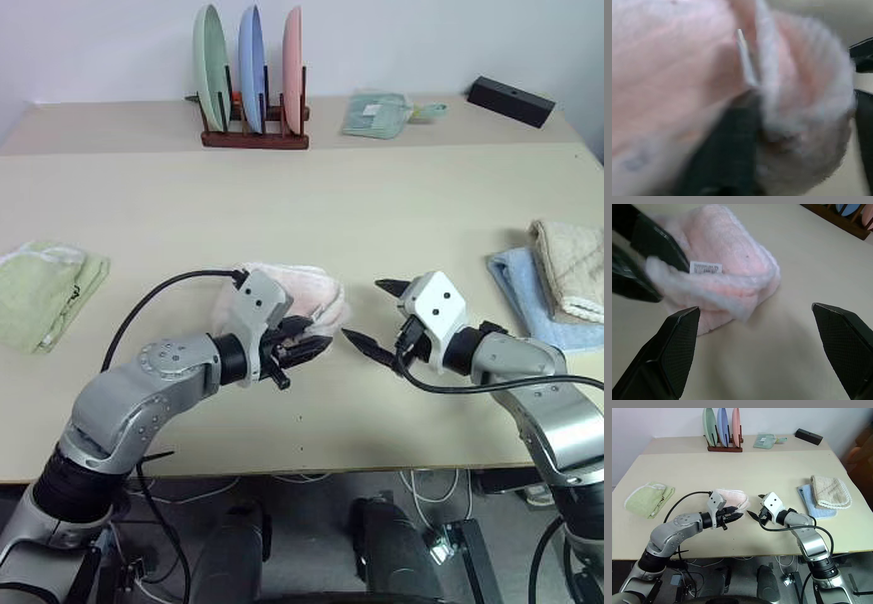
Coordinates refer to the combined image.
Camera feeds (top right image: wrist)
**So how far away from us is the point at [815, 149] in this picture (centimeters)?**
about 8.5 cm

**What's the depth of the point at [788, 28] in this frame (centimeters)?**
about 11.0 cm

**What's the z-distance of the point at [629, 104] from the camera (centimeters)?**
about 11.9 cm

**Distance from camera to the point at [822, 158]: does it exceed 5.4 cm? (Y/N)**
Y

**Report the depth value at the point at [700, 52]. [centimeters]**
about 12.5 cm

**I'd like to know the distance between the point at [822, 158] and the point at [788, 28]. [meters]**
about 0.053 m

